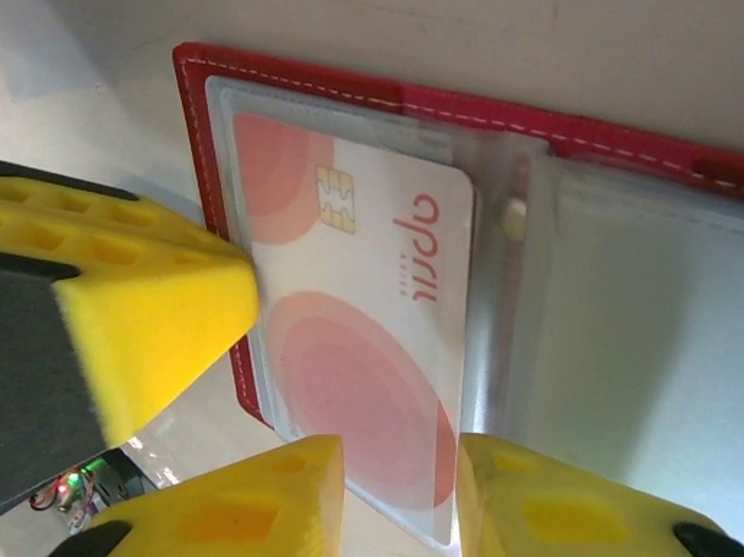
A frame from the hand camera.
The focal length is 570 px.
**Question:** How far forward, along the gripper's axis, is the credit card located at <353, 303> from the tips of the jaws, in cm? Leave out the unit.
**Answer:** 2.5

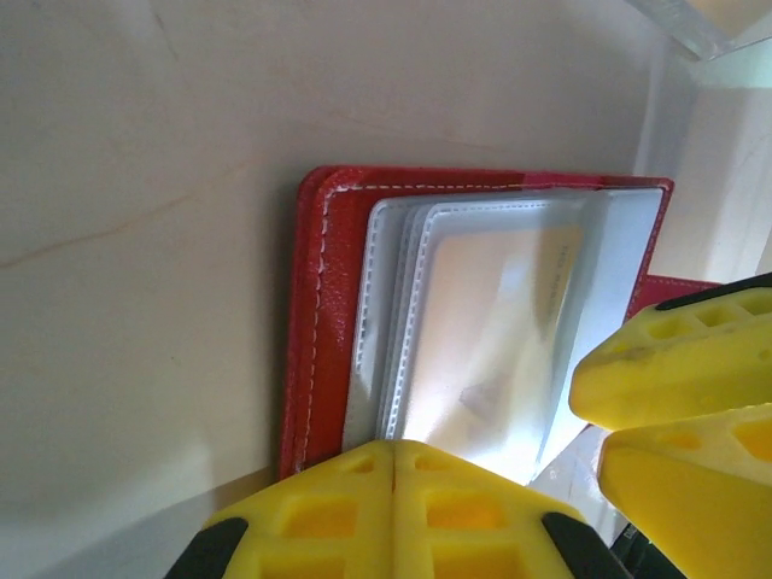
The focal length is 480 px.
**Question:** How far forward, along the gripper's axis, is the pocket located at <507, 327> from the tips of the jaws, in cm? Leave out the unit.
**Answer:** 3.2

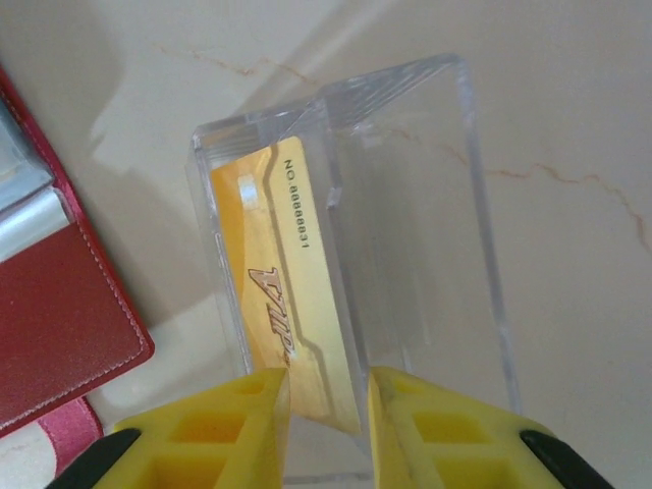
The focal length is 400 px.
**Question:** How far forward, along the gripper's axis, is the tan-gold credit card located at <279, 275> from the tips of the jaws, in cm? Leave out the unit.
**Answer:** 2.8

